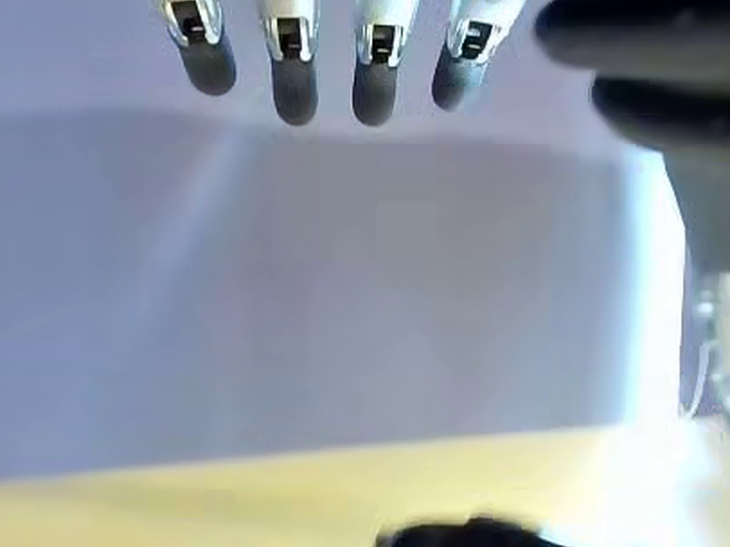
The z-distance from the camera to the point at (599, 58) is 6.5 centimeters.
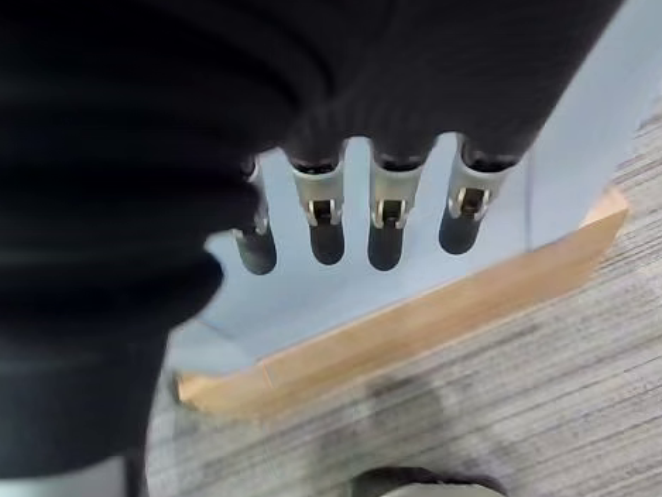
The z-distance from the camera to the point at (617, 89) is 28.4 centimeters.
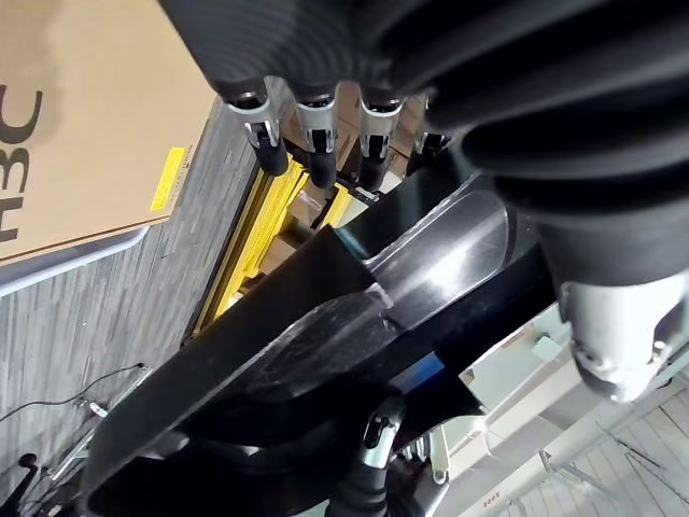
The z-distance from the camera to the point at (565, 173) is 5.8 centimeters.
